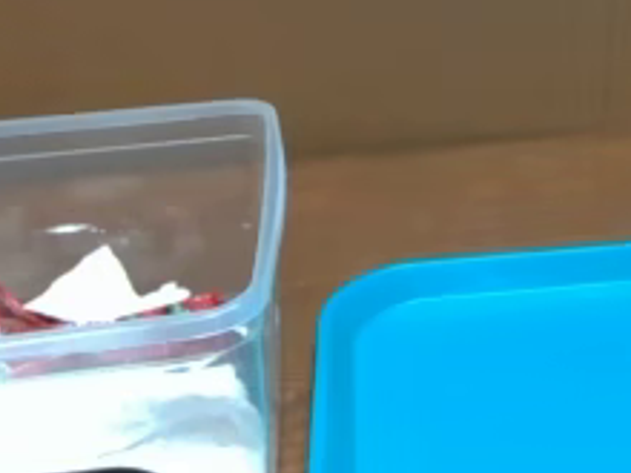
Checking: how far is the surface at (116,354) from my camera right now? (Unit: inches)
approximately 10.9 inches
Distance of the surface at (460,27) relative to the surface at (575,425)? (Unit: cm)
approximately 31.2 centimeters
